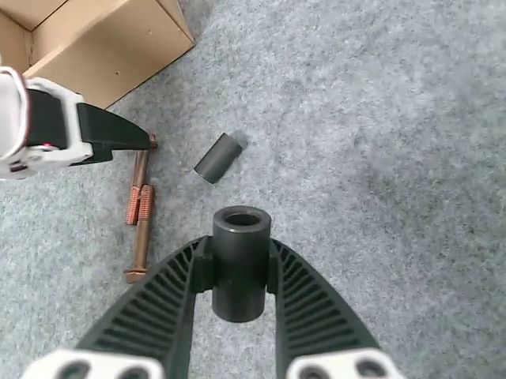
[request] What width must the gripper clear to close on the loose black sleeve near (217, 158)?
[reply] 18 mm
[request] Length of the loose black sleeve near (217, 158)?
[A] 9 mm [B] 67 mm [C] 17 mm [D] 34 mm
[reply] D
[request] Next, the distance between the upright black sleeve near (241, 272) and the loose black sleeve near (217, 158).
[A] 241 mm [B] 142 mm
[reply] B
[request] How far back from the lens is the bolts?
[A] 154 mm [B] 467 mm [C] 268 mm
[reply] C
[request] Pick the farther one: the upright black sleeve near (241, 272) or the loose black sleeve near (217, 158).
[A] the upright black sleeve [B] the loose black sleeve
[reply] B
